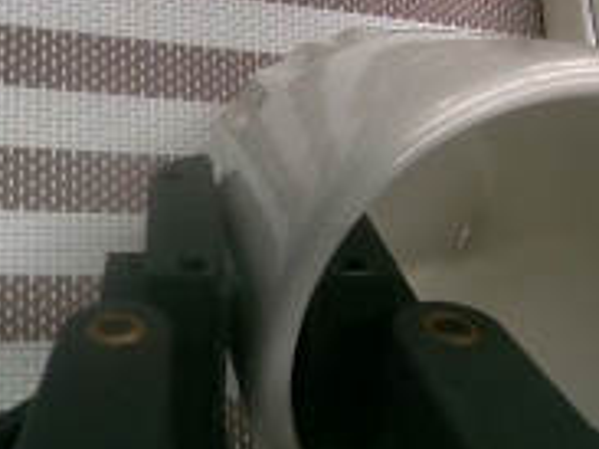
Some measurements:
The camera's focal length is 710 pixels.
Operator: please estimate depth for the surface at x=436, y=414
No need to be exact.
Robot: It's roughly 0.06 m from the lens.
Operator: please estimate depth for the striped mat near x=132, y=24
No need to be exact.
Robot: It's roughly 0.13 m from the lens.
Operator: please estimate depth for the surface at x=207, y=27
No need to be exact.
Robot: It's roughly 0.14 m from the lens.
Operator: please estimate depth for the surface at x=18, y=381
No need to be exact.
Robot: It's roughly 0.12 m from the lens.
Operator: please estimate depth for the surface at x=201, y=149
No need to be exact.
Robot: It's roughly 0.14 m from the lens.
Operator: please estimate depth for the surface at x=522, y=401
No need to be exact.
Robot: It's roughly 0.07 m from the lens.
